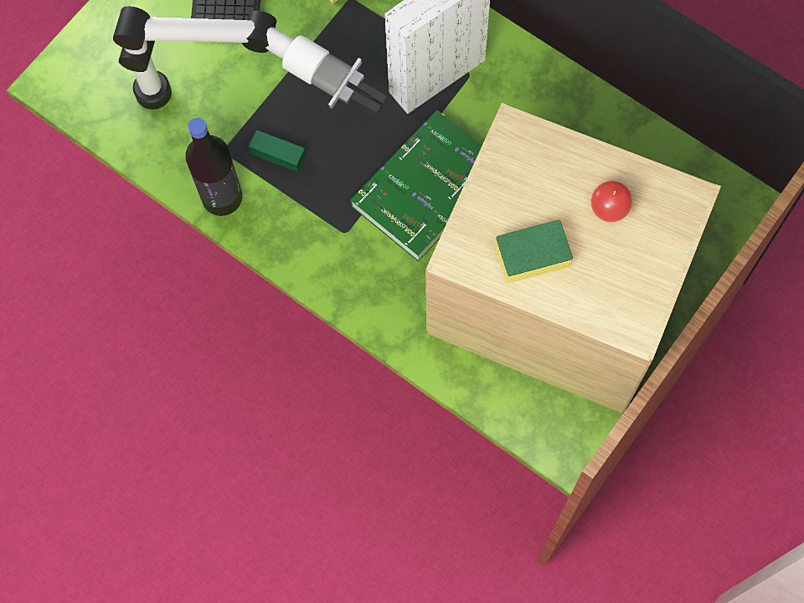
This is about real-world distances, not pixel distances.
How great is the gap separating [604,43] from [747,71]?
0.348 m

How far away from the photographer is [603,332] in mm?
2189

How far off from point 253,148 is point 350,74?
0.761ft

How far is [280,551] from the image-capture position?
3131 millimetres

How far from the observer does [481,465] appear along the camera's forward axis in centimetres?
318.6

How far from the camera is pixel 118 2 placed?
2761 millimetres

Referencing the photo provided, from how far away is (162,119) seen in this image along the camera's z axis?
8.790 ft

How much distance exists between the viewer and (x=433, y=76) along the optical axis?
2.607 meters

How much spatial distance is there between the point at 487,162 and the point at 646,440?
1137mm

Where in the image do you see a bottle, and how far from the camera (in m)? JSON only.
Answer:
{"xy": [213, 170], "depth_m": 2.433}

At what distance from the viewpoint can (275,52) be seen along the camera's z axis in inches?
100.88

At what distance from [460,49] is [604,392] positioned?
68.0 centimetres

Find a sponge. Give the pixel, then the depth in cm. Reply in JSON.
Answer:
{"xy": [533, 251], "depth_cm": 219.3}

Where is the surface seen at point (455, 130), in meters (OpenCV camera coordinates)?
(0.098, -0.317, 2.626)

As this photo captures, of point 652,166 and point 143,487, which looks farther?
point 143,487

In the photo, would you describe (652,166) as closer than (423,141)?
Yes

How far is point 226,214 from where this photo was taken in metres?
2.613

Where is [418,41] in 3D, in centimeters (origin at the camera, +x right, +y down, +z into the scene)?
(2.8, -44.8, 244.2)

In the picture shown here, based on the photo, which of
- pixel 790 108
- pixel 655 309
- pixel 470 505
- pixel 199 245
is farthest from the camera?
pixel 199 245
